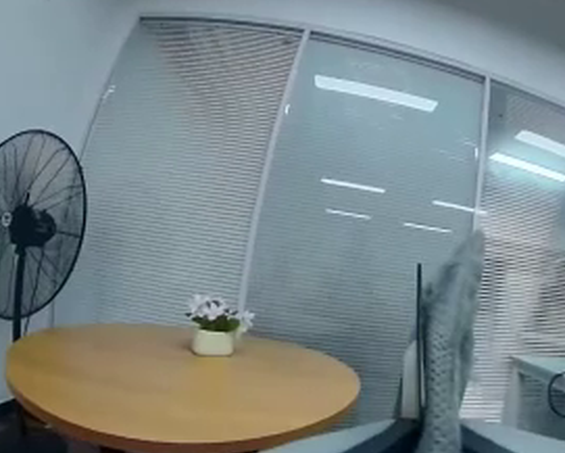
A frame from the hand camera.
With the spot at pixel (541, 299) as zero, what's the depth of the spot at pixel (163, 55)?
Answer: Roughly 1.8 feet
How far into the scene is the spot at pixel (263, 140), counting from the camera?
Answer: Roughly 5.4 feet
From the camera, how far is the spot at pixel (403, 261)?
Answer: Roughly 4.8 feet
What is the distance between the spot at pixel (403, 261) and the spot at pixel (151, 94), measured point to point?
Answer: Roughly 5.3 feet
Range to the spot at pixel (151, 94)?
Answer: Roughly 5.9 feet
Can you measure the spot at pixel (428, 145) to the spot at pixel (263, 140)?
Answer: Roughly 2.8 feet
What distance separates the spot at pixel (328, 42) from the camera?
Answer: Roughly 5.6 feet
